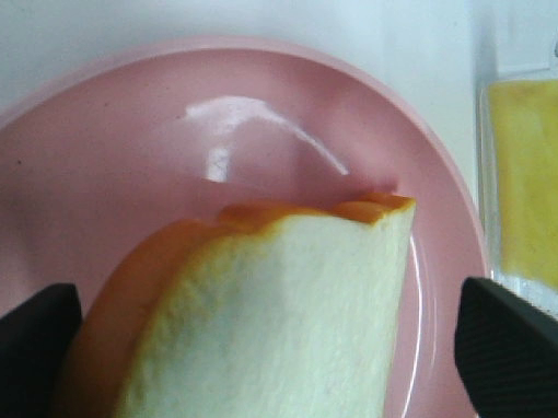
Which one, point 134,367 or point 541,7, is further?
point 541,7

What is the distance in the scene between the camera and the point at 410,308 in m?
0.219

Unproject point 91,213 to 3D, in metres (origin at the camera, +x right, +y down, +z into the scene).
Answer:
(-0.053, 0.001, 0.153)

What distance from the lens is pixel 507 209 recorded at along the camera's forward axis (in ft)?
0.811

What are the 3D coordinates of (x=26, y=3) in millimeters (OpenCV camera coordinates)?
(-67, -55, 142)

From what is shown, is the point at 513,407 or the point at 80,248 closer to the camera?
the point at 513,407

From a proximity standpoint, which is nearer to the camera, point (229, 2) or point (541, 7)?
point (229, 2)

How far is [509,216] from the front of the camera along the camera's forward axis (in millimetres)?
247

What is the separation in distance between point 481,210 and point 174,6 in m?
0.167

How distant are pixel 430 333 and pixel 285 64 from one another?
12.8 cm

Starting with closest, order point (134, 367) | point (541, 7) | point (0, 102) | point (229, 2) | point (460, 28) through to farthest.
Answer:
point (134, 367) < point (0, 102) < point (229, 2) < point (460, 28) < point (541, 7)

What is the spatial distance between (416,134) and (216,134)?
0.224ft

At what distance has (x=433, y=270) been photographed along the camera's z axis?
217 millimetres

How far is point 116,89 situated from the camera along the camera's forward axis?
0.136 m

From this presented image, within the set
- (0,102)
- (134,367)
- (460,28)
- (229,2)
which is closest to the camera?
(134,367)

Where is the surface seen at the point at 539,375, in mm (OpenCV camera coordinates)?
(43, 27, 93)

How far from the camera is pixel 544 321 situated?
0.100m

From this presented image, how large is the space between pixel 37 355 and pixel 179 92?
80 millimetres

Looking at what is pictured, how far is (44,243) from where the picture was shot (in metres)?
0.147

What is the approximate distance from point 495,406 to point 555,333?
2.3 cm

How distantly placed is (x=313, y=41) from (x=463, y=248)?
96mm

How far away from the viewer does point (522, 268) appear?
0.244 meters

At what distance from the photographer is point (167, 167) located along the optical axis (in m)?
0.162
